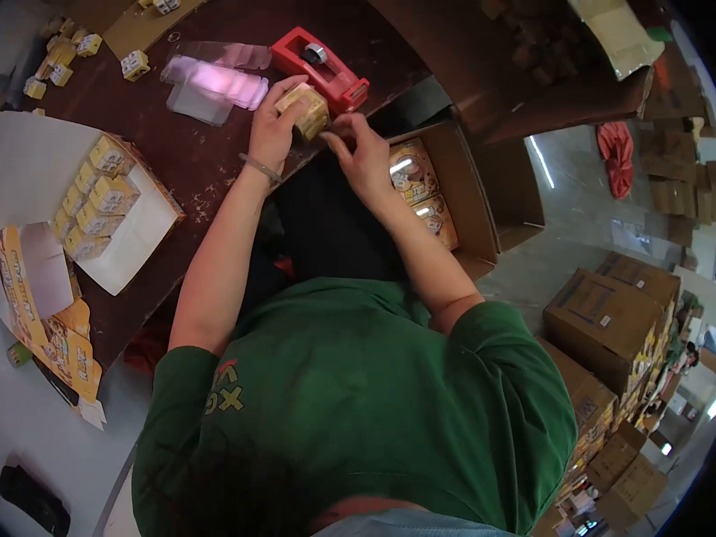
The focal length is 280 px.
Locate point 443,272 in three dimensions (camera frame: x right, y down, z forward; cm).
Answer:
(12.6, 0.7, 39.2)

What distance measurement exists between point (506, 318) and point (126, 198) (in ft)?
1.883

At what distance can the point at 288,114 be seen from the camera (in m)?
0.277

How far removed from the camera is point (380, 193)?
36.6cm

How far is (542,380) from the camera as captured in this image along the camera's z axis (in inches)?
7.46

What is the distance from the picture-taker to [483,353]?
24.5 cm

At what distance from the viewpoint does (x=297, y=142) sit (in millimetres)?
374

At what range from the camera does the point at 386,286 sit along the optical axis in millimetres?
450

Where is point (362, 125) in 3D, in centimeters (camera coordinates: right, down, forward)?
(0.9, -18.4, 32.3)

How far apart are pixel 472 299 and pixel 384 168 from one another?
0.242m

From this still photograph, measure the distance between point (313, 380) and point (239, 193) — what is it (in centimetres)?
21.9

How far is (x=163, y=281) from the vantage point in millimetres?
405

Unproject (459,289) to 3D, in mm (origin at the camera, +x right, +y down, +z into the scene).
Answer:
(156, 33, 401)

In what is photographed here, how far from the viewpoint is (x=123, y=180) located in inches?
12.08

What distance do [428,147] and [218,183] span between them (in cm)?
64.0

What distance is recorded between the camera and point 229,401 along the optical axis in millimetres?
191
